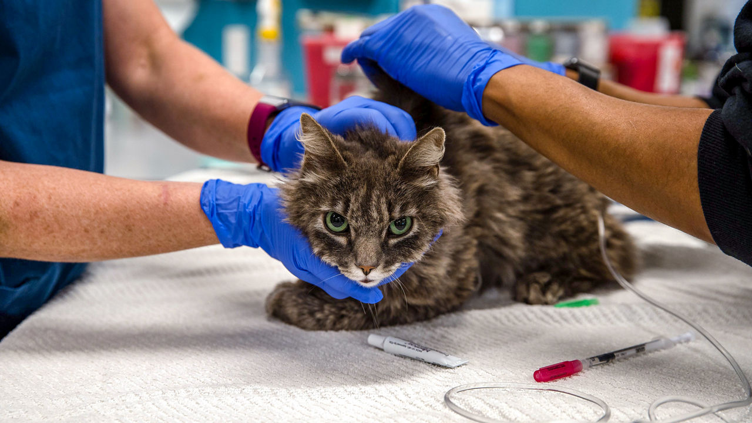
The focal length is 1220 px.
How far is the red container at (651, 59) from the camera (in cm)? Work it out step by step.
Edges: (608, 58), (683, 58)
True size ≈ 12.9 cm
Apparent size = 683 − 608 = 75 px
Depth = focal length × true size ÷ apparent size = 1220 × 12.9 ÷ 75 = 209.8 cm
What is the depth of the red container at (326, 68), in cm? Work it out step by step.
Edges: (332, 32), (313, 104)
True size ≈ 11.9 cm
Apparent size = √((332 − 313)² + (104 − 32)²) = 74 px
Depth = focal length × true size ÷ apparent size = 1220 × 11.9 ÷ 74 = 196.2 cm
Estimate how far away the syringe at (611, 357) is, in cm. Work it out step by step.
Edges: (534, 378), (692, 335)
True size ≈ 12.9 cm
Apparent size = √((692 − 534)² + (378 − 335)²) = 164 px
Depth = focal length × true size ÷ apparent size = 1220 × 12.9 ÷ 164 = 96.0 cm
